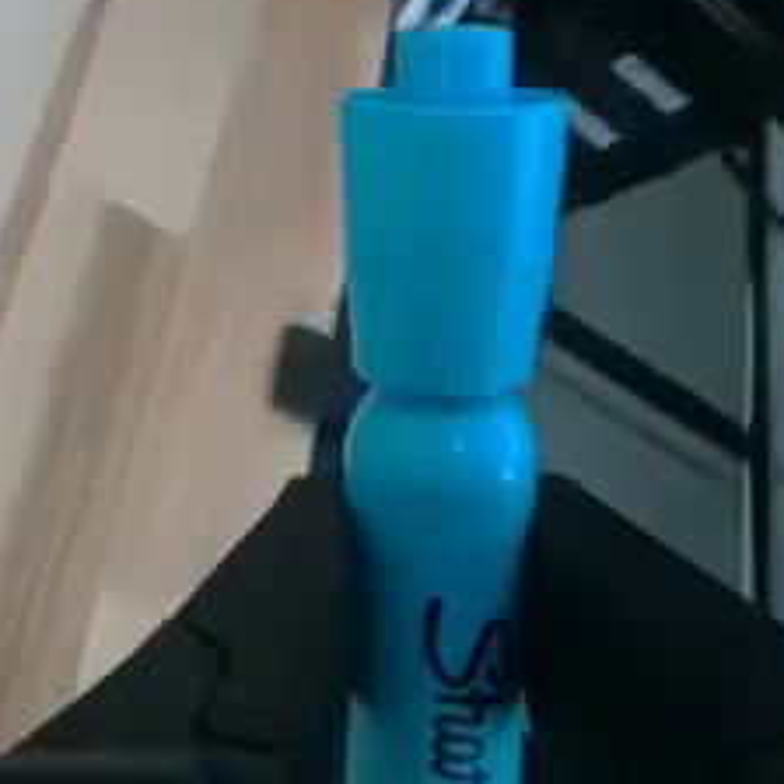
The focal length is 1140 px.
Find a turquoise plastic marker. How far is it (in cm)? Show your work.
Position in the image: (449, 134)
Edge pixels: (348, 491), (533, 492)
Apparent span = √((533 - 348)² + (492 - 491)²) = 185 px
True span ≈ 1.5 cm
Distance from the camera = focal length · true span / apparent span = 1140 · 1.5 / 185 = 9.2 cm
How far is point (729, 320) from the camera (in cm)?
206.7
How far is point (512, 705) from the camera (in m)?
0.095
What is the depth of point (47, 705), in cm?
25.8
